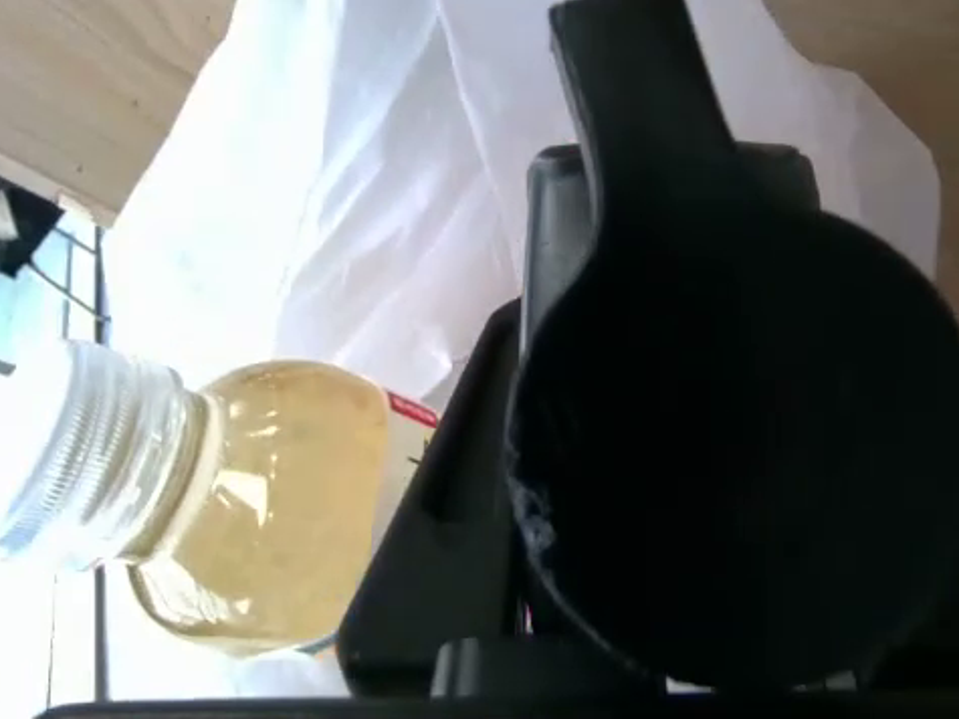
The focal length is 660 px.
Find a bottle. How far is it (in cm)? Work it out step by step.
Pixel: (225, 487)
Endpoints: (135, 595), (238, 369)
Size in the image = √((238 − 135)² + (595 − 369)²) = 248 px
True size ≈ 4.7 cm
Depth = focal length × true size / size in the image = 660 × 4.7 / 248 = 12.5 cm
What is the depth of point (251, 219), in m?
0.20
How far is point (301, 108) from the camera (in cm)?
18.3
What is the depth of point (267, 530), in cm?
12.7
